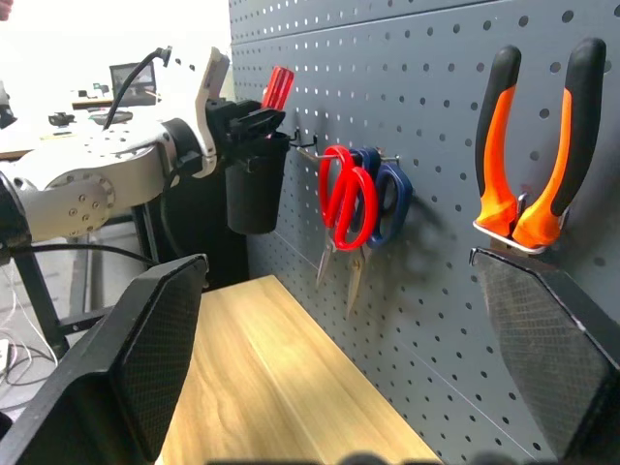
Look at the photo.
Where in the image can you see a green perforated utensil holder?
No green perforated utensil holder visible
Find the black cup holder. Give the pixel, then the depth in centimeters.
(257,185), 40.9cm
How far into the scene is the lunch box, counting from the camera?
No lunch box in view
